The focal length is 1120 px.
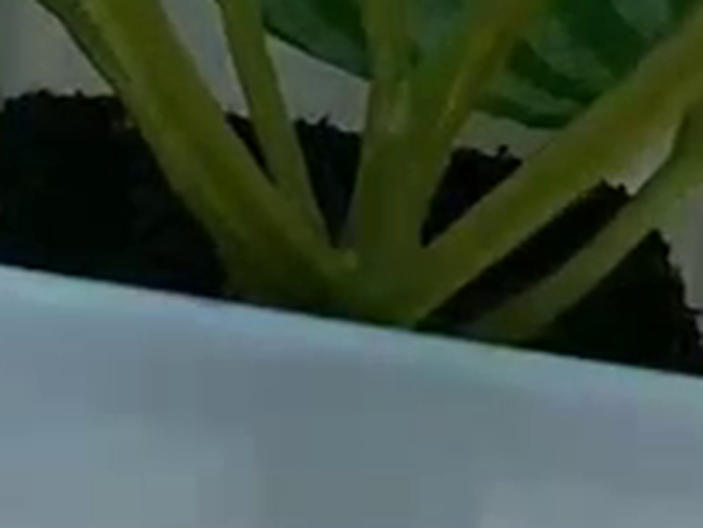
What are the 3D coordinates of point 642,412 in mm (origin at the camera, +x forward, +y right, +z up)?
(50, 12, -6)

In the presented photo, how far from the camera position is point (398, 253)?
0.08m

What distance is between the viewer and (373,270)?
7.9 cm

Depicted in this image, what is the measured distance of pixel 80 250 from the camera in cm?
9.2

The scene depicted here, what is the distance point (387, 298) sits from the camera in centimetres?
8.0

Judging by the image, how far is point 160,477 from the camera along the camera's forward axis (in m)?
0.05

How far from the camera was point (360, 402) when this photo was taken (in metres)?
0.05

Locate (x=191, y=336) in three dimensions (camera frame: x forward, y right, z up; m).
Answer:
(0.048, -0.007, -0.003)

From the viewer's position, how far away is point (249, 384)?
0.05m

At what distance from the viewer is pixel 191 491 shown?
0.05 metres

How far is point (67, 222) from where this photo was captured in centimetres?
9.5

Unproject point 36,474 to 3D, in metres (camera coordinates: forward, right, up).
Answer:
(0.052, -0.015, -0.010)
